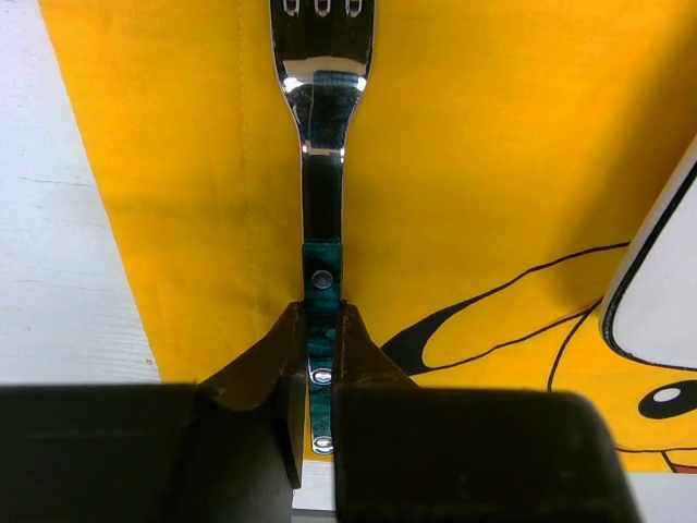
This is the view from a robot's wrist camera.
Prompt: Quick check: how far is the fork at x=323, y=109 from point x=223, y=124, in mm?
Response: 28

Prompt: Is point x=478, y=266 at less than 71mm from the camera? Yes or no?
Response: no

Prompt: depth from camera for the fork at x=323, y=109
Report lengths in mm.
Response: 102

